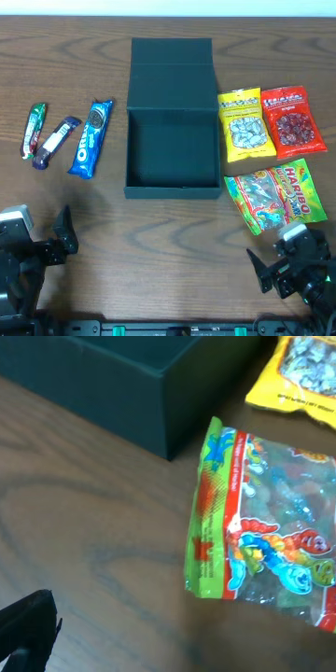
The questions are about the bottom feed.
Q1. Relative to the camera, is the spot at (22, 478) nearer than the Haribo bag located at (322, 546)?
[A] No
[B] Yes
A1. A

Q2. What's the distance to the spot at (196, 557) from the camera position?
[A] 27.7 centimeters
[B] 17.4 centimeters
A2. B

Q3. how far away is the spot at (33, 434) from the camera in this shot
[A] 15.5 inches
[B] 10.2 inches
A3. B

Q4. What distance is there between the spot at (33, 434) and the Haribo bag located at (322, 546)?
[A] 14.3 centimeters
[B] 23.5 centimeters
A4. B

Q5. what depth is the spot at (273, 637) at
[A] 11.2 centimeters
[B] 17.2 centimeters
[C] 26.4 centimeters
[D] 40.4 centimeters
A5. B

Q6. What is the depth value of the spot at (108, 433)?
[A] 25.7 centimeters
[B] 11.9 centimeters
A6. A

